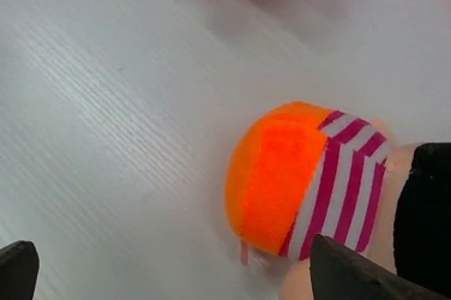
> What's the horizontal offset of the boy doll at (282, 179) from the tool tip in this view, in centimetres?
right by 4.7 cm
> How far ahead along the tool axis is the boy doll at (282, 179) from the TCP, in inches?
about 2.2 in
